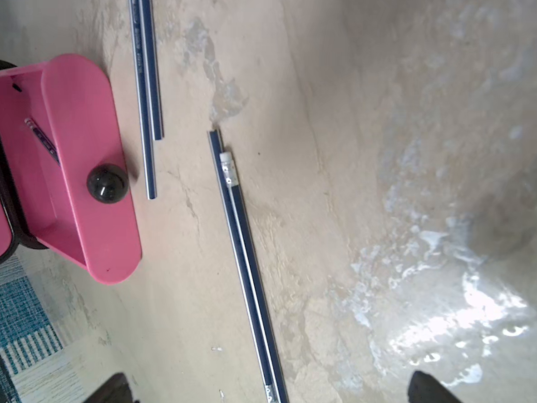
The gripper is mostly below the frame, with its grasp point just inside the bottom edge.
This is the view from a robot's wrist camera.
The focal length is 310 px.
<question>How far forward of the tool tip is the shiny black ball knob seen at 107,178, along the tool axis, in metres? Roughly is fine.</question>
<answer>Roughly 0.17 m.</answer>
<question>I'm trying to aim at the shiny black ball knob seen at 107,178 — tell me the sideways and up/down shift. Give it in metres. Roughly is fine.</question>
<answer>0.13 m left, 0.01 m up.</answer>
